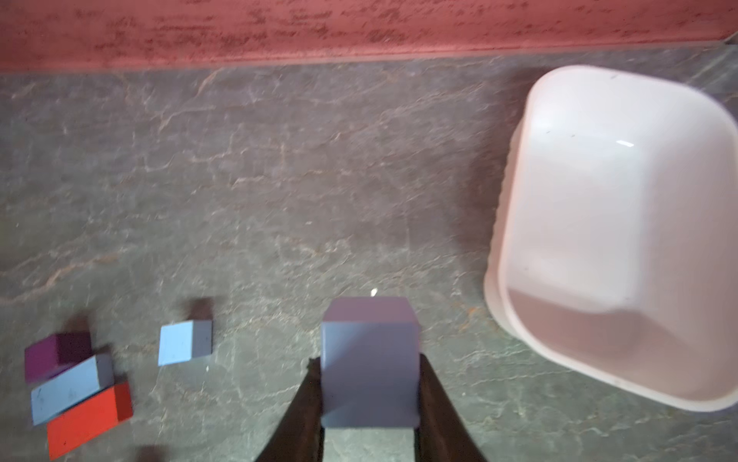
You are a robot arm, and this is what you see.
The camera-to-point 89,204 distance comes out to 30.7 cm.
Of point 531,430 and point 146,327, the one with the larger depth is point 146,327.
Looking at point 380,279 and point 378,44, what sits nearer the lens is point 380,279.
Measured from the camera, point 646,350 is 22.5 cm away.
